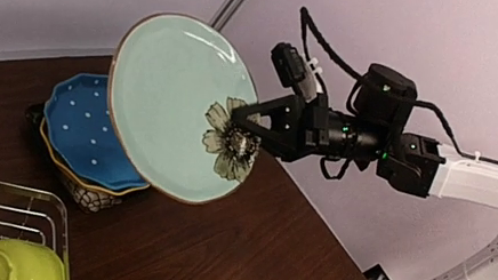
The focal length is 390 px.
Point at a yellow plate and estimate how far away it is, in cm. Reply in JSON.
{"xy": [61, 165], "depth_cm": 47.1}
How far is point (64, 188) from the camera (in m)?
0.50
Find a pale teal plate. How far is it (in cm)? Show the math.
Position in the image: (179, 79)
Edge pixels: (142, 22), (227, 194)
Span in the image = √((227 - 142)² + (194 - 22)²) = 192 px
Physical span ≈ 19.4 cm
Distance = focal length · physical span / span in the image = 390 · 19.4 / 192 = 39.4 cm
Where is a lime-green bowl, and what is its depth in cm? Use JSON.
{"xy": [19, 268], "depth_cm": 29.6}
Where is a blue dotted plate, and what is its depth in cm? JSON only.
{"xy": [83, 137], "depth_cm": 52.0}
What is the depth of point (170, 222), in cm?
56.8
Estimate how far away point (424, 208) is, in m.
0.71
